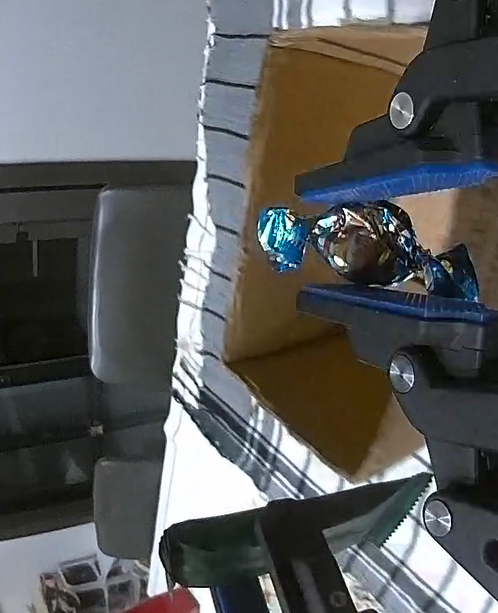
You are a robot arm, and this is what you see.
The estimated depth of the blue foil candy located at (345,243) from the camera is 11 centimetres.
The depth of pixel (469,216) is 19 centimetres.
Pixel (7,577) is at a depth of 183 centimetres.
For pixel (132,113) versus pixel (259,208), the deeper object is pixel (132,113).
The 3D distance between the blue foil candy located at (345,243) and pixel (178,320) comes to 64 centimetres.
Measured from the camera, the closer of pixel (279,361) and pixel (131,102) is pixel (279,361).
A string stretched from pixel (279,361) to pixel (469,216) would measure 20 centimetres.
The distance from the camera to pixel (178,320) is 73 centimetres.
